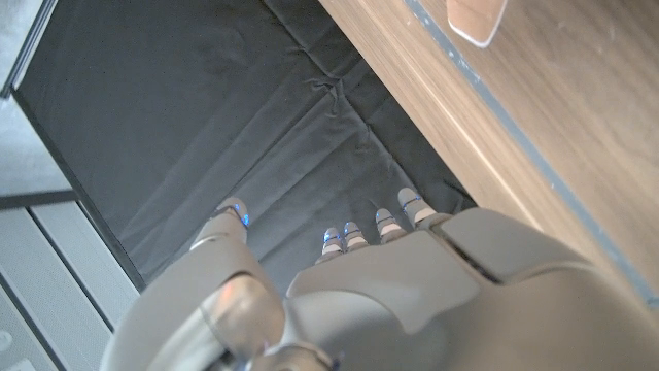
How far does point <90, 45> lie from the point of view of this shot? I need it in centimeters. Number only. 66.1
From where this photo was taken, how far away is point <73, 299>? I need it in centimeters. Number only. 101.3
the depth at point <100, 288>? I need it in centimeters. Number only. 111.9
